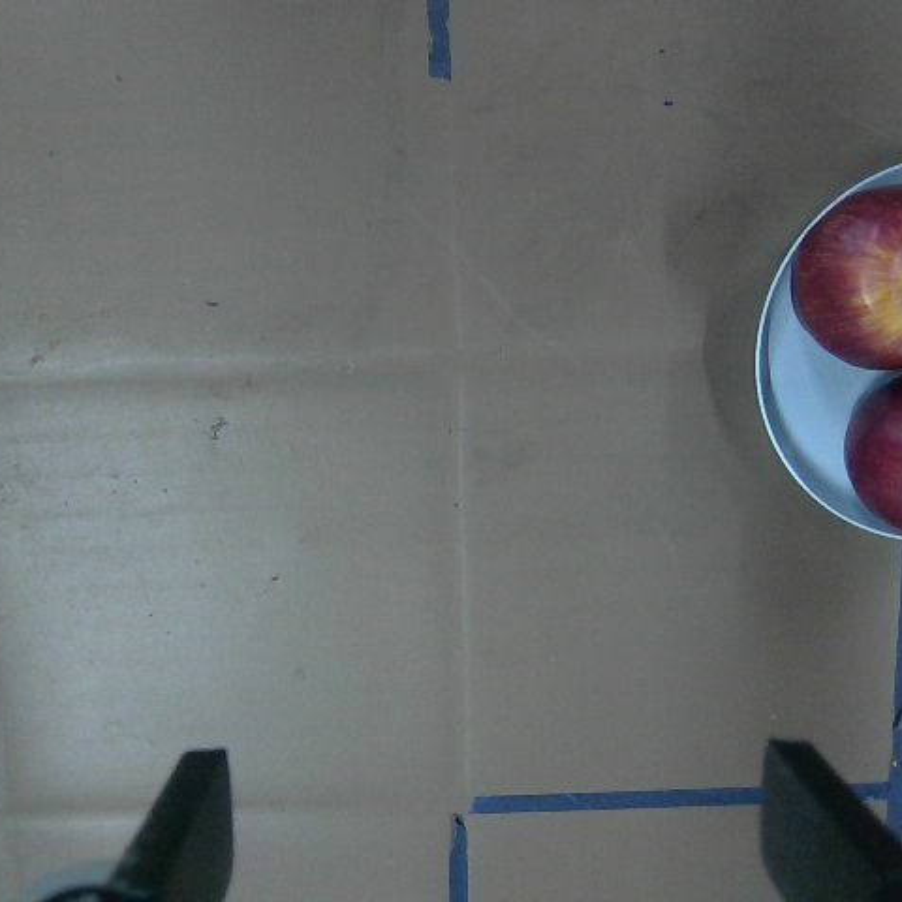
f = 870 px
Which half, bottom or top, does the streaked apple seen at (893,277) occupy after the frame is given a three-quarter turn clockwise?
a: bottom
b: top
b
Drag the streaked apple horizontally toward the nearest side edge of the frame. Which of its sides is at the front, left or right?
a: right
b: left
a
